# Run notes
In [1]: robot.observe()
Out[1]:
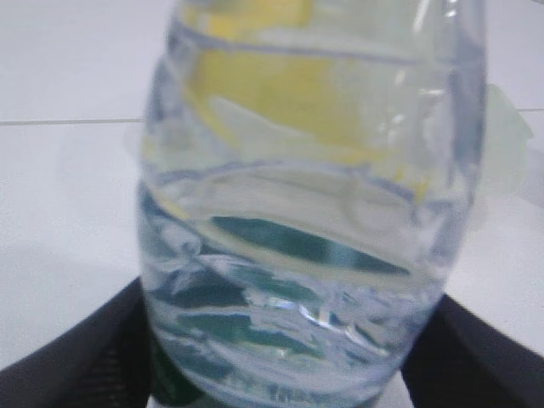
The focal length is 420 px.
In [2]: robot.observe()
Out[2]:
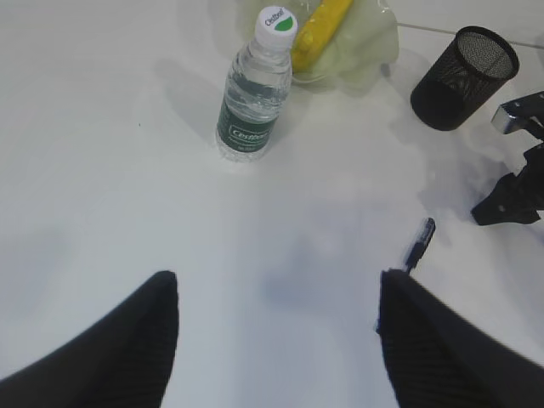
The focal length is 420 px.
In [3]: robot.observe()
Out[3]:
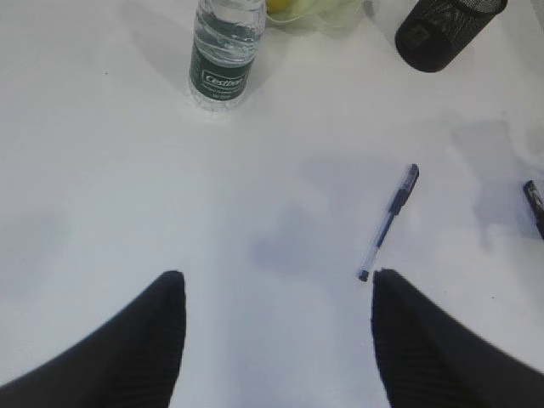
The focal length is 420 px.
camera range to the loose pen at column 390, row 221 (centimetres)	44.0
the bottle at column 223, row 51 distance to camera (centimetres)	35.2
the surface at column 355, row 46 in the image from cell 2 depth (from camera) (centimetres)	56.9
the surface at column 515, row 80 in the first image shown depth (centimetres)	49.8
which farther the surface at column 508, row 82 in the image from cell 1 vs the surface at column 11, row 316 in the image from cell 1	surface at column 508, row 82 in the image from cell 1
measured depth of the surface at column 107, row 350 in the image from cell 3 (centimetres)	7.8
